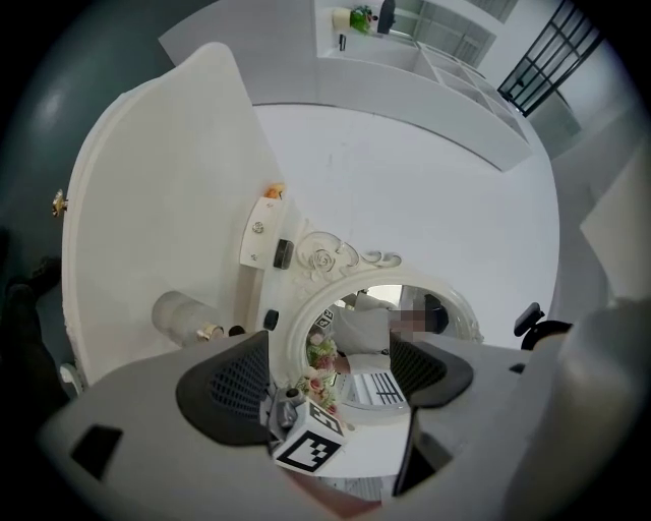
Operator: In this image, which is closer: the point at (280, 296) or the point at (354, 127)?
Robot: point at (280, 296)
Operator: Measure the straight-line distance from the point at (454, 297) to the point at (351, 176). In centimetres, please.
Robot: 52.4
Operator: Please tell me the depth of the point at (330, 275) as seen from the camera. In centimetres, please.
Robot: 41.5
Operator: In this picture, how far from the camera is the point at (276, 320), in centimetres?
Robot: 33.6
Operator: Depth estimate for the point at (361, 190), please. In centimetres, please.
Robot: 48.4
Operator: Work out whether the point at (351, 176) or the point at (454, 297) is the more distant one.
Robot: point at (351, 176)
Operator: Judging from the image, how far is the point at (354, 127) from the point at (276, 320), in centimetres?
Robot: 76.9
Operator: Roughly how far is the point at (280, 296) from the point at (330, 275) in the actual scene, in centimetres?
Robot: 14.9
